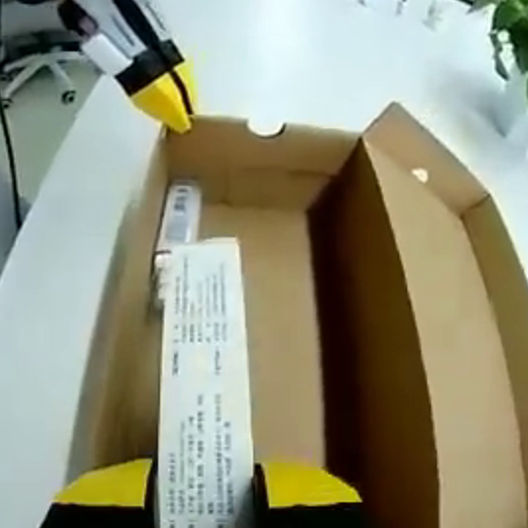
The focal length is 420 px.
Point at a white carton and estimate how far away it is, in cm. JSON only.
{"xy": [202, 428], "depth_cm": 11.0}
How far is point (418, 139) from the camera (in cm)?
29.3
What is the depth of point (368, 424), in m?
0.225
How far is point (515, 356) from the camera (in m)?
0.261
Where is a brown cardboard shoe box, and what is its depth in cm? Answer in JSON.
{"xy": [400, 366], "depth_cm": 20.7}
